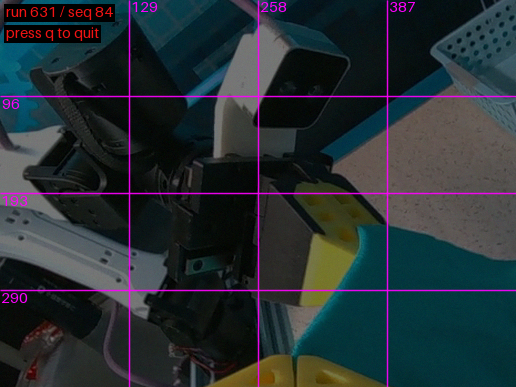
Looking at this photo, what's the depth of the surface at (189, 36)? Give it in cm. 67.0 cm
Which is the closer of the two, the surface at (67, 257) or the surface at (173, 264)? The surface at (173, 264)
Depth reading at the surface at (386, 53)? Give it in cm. 71.2 cm
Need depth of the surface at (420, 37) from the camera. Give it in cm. 70.3 cm
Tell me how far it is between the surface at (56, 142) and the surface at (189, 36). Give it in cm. 38.5 cm
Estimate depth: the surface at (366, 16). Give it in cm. 67.8 cm
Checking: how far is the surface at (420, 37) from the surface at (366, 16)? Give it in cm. 10.3 cm
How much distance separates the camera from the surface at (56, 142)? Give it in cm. 34.4 cm
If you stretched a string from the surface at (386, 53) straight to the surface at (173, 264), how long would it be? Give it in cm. 61.7 cm
